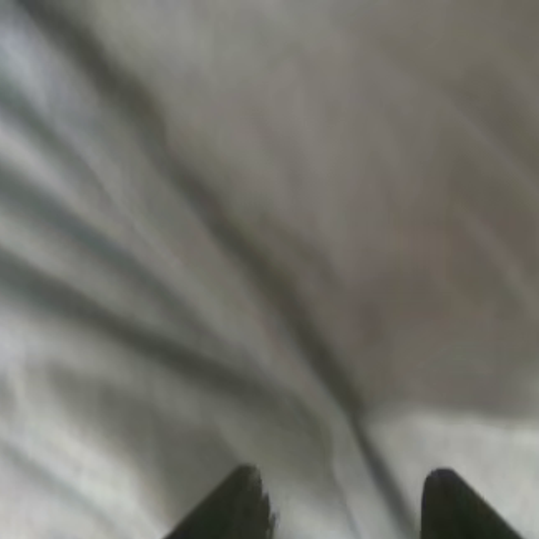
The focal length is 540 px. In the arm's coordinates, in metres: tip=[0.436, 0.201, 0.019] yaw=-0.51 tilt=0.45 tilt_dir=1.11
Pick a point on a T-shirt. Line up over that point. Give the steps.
T-shirt: pixel (314, 375)
Going straight down, the gripper lands at: (343, 458)
Offset right in the image: about -0.007 m
Offset up in the image: about 0.018 m
Image right, in the arm's axes = (cos(yaw), sin(yaw)) = (cos(-0.51), sin(-0.51)) = (0.873, -0.488)
Image up, in the arm's axes = (-sin(yaw), cos(yaw)) = (0.488, 0.873)
Move = offset right * image right + offset up * image up = -0.007 * (0.873, -0.488) + 0.018 * (0.488, 0.873) = (0.003, 0.019) m
New position = tip + move = (0.436, 0.201) + (0.003, 0.019) = (0.439, 0.220) m
Distance to move = sqrt(0.003^2 + 0.019^2) = 0.019 m
Lined up already (within 0.02 m)? 0.019 < 0.02, so yes
